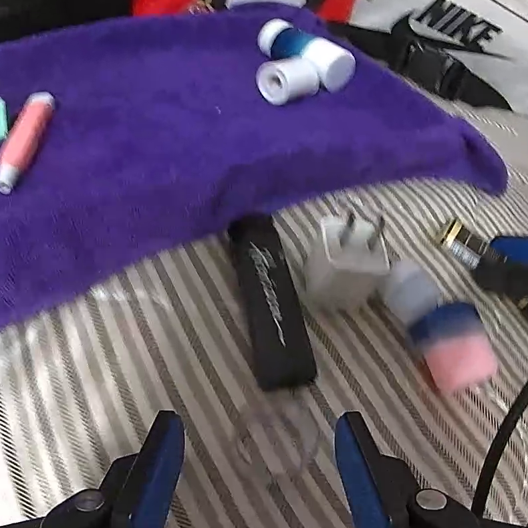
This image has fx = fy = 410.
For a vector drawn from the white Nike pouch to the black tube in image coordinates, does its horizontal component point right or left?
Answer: left
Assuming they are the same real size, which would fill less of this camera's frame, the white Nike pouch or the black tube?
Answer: the white Nike pouch
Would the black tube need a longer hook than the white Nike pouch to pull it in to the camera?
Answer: no
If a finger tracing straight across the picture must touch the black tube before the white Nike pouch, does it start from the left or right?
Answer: left
